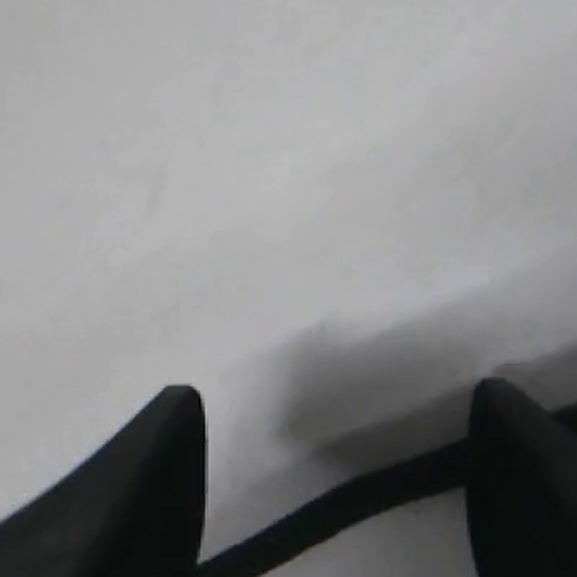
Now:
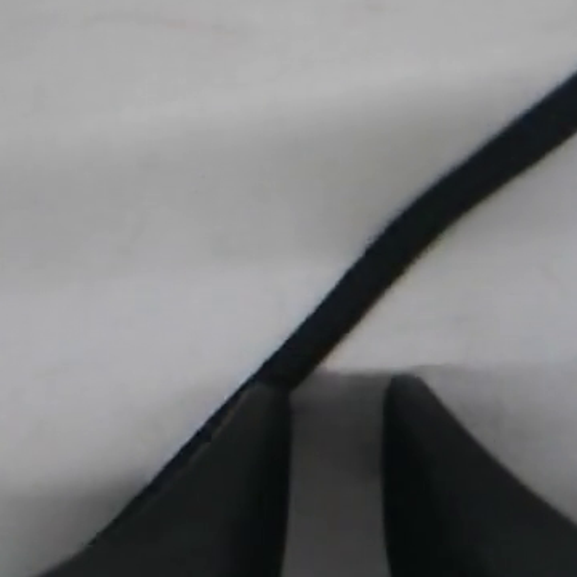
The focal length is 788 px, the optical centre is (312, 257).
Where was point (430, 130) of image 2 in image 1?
[19, 100]
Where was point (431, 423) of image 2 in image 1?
on the gripper
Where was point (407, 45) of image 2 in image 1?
out of view
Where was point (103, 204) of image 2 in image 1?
out of view
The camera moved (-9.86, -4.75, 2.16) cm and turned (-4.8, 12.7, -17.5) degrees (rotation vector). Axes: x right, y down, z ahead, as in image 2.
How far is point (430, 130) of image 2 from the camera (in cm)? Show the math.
Same point in image 1: (19, 100)
Lens distortion: small
With the camera's turn undone = (19, 100) rotated by (4.8, -12.7, 17.5) degrees = (-126, -113)
Parallax in x = -126 − 430 = -556 px
Pixels from centre = -126 − 312 = -438 px
Depth = (focal length × move right − pixels from centre × move ahead) ÷ parallax = (788 × (-9.86) − (-438) × 2.16) ÷ (-556) = (-7769.68 − (-946.08)) ÷ (-556) = -6823.6 ÷ (-556) = 12.3 cm
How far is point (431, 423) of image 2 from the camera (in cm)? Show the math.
Same point in image 1: it moves with the camera, so can't triangulate
Estimated depth ≈ 10.0 cm
